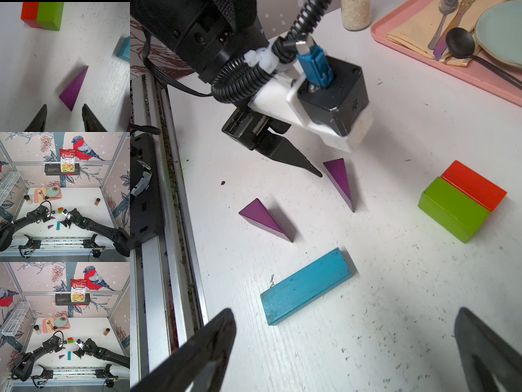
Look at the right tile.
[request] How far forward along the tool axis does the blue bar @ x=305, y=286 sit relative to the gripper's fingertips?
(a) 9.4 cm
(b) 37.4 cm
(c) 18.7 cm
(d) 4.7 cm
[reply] (a)
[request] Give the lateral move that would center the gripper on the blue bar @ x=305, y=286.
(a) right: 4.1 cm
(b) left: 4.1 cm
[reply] (b)
